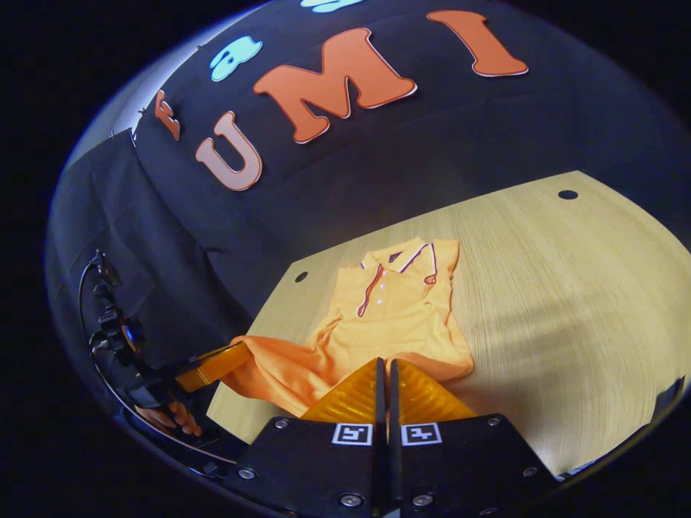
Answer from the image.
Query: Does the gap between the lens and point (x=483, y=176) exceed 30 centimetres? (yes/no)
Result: Yes
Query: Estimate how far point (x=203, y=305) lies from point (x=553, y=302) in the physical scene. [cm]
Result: 121.1 centimetres
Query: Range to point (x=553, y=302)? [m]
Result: 0.212 metres
